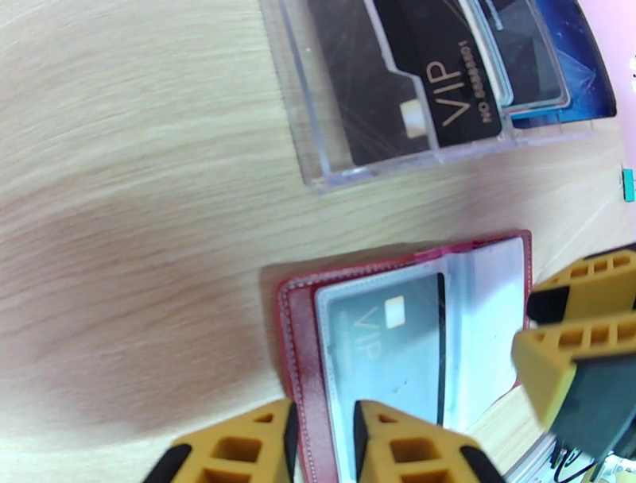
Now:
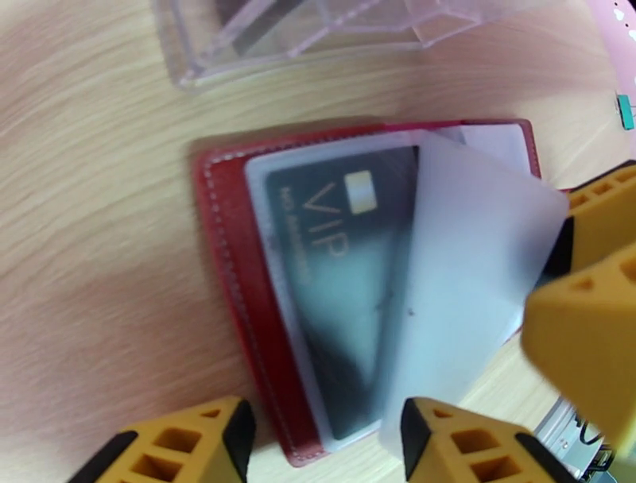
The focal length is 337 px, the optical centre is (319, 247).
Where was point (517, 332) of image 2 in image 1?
[509, 383]
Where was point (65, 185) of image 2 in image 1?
[199, 252]
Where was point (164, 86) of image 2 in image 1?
[294, 181]
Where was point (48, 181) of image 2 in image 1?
[182, 245]
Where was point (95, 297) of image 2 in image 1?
[217, 345]
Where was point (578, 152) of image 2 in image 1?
[579, 233]
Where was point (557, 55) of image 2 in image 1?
[575, 143]
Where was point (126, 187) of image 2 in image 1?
[255, 263]
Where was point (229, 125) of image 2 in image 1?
[338, 222]
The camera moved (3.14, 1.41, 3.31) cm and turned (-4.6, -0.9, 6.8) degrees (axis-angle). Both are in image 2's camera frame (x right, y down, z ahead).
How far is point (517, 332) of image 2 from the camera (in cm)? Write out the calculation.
In image 1: (509, 383)
Lens distortion: too large to triangulate
Depth by eye ≈ 15.2 cm
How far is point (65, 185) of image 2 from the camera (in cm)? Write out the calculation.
In image 1: (199, 252)
Lens distortion: too large to triangulate
Depth by eye ≈ 6.7 cm
